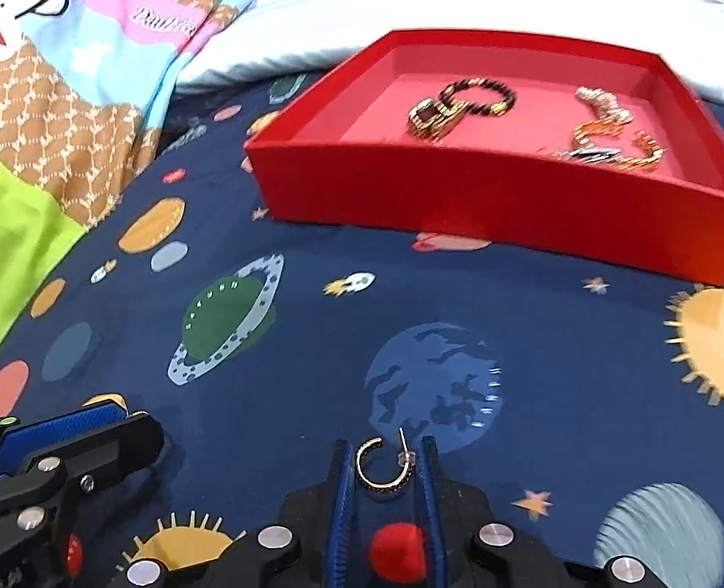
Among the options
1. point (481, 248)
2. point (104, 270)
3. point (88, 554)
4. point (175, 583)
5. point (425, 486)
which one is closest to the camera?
point (175, 583)

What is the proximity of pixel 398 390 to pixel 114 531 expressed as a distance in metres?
0.128

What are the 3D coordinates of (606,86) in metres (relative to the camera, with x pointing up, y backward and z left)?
(0.188, -0.302, -0.206)

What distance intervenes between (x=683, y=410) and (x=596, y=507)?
0.052m

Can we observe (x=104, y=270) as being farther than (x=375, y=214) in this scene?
Yes

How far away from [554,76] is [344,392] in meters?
0.328

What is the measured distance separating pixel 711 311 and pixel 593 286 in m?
0.059

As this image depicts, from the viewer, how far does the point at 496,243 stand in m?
0.192

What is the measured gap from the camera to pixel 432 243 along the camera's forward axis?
19.9cm

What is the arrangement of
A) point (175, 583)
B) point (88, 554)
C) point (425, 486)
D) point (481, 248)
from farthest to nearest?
1. point (481, 248)
2. point (88, 554)
3. point (425, 486)
4. point (175, 583)

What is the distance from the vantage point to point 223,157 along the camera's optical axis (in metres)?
0.320

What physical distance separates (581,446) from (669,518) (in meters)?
0.042

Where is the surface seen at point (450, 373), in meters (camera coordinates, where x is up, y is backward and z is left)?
(-0.029, -0.155, -0.032)

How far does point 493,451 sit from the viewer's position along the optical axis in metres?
0.132

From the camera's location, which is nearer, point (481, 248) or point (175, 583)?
point (175, 583)

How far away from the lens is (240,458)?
14.7cm

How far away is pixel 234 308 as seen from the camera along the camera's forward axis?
199mm

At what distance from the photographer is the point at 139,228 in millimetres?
276

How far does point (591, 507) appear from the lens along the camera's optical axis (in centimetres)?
11.1

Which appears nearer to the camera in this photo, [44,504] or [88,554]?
[44,504]

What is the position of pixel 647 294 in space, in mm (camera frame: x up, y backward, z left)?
(3, -157, -122)

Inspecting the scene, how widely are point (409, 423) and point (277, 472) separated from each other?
0.050m

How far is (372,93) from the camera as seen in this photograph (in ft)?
1.075
